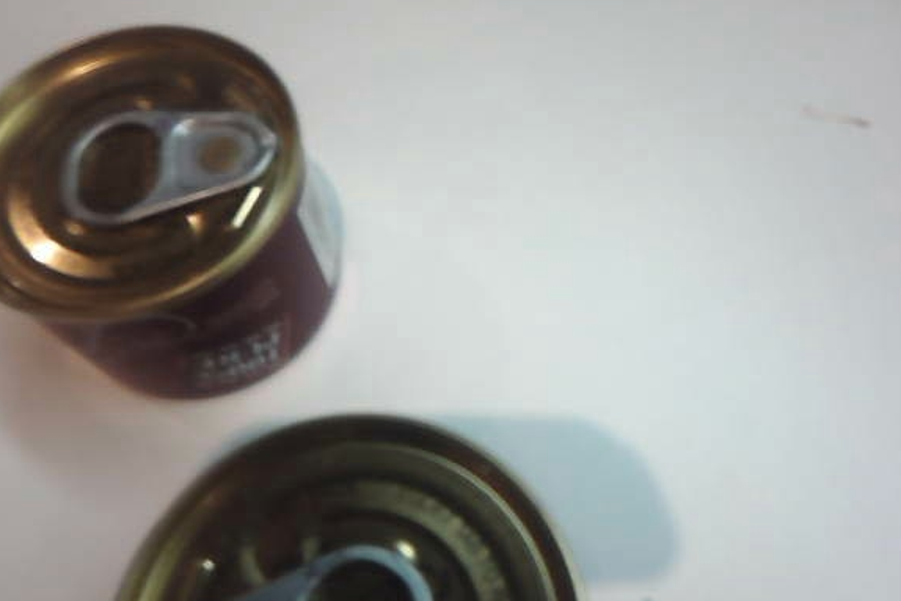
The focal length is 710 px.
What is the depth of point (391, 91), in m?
0.16
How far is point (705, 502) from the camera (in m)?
0.12
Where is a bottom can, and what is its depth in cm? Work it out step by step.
Position in the image: (355, 581)
Edge pixels: (126, 577), (575, 577)
Size in the image = 575 - 126 = 449 px
True size ~ 5.2 cm
Depth = focal length * true size / size in the image = 710 * 5.2 / 449 = 8.2 cm
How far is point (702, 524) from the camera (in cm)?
12.2
